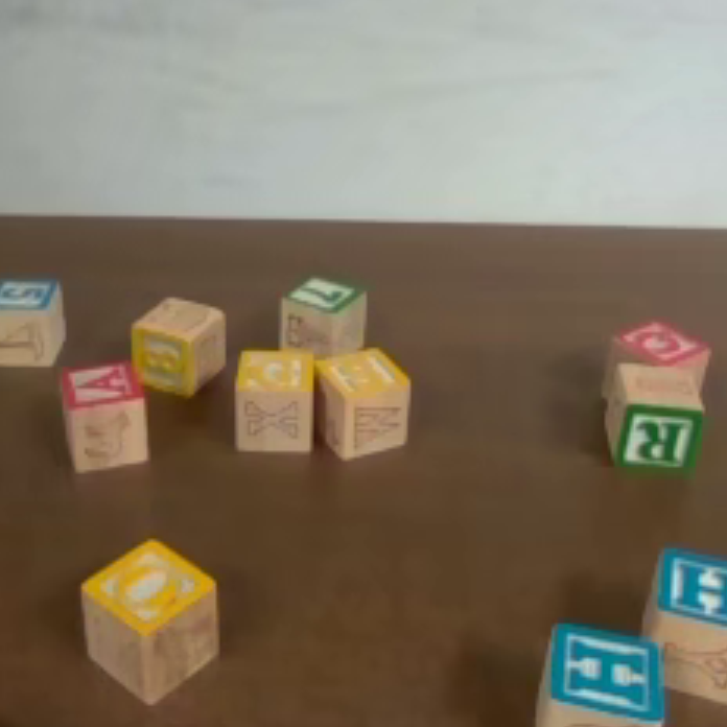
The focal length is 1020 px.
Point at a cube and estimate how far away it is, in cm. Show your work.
Location: (600, 716)
Edges: (540, 696), (663, 722)
Size in the image = sqrt((663 - 540)^2 + (722 - 696)^2) = 126 px
Actual size: about 3.2 cm
Depth = focal length * actual size / size in the image = 1020 * 3.2 / 126 = 25.9 cm
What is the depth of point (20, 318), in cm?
46.4
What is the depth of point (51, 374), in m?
0.47
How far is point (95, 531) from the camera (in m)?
0.38
